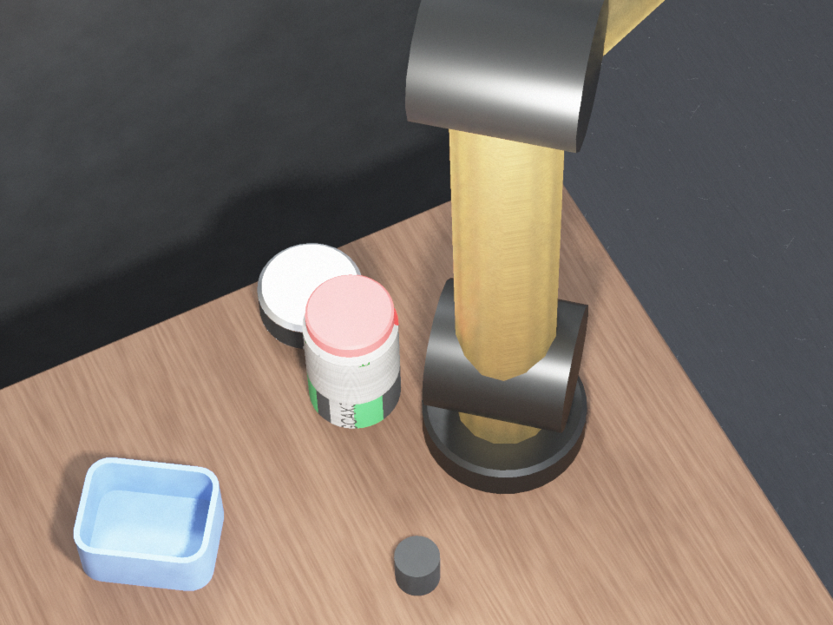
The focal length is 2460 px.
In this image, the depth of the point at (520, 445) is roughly 1.89 metres.
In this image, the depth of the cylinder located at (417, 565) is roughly 1.84 metres.
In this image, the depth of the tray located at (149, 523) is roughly 1.89 metres.
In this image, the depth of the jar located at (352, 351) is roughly 1.84 metres.
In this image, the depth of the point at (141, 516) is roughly 1.90 metres.
